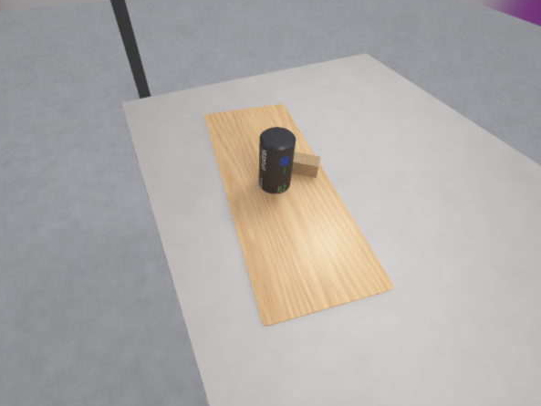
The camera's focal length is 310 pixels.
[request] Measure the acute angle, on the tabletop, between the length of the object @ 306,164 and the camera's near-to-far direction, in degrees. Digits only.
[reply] 79
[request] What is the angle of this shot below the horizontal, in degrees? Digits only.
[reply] 49
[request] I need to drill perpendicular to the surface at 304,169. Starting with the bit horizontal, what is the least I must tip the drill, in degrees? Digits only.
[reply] 1
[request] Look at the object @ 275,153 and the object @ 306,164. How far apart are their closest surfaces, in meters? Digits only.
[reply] 0.010
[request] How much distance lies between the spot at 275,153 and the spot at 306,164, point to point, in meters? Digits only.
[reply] 0.118
